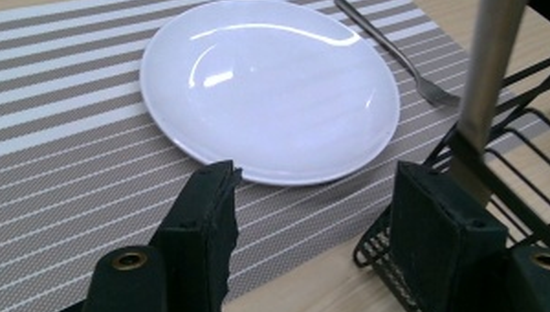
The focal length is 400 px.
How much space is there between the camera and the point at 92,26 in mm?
343

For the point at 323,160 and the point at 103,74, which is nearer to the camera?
the point at 323,160

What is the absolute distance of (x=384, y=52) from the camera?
0.379m

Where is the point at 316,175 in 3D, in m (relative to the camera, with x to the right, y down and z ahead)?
(0.028, 0.013, 0.265)

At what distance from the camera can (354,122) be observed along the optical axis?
311mm

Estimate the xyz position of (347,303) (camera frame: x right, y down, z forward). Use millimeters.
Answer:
(43, 88, 233)

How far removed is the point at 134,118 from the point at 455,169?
225 mm

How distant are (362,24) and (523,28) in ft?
0.656

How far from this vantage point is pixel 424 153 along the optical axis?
31.2 centimetres

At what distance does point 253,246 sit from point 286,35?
20.3 centimetres

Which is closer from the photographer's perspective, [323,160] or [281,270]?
[281,270]

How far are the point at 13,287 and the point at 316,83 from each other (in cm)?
24.9

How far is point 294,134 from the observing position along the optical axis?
0.975ft

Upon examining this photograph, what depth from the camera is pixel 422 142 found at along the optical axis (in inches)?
12.54

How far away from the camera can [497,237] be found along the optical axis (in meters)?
0.071

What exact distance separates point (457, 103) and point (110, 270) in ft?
1.139

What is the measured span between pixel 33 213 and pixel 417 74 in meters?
0.319

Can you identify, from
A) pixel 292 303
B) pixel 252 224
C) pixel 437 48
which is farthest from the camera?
pixel 437 48

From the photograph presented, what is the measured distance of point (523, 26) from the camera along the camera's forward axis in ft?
1.468

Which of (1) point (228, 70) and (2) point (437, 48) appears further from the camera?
(2) point (437, 48)

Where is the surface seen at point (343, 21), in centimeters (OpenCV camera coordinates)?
(6.9, -13.4, 40.1)

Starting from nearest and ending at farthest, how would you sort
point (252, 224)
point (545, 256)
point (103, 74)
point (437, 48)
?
1. point (545, 256)
2. point (252, 224)
3. point (103, 74)
4. point (437, 48)

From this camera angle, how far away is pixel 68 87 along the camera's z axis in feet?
0.983
